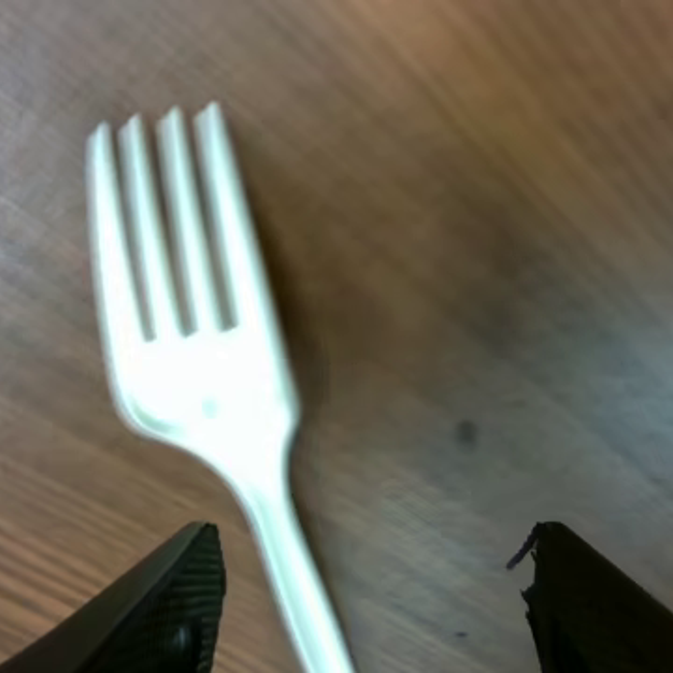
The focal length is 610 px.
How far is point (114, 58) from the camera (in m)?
0.09
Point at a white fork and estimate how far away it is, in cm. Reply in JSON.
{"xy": [204, 395], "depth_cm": 11.3}
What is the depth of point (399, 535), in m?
0.14
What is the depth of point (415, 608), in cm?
14.6
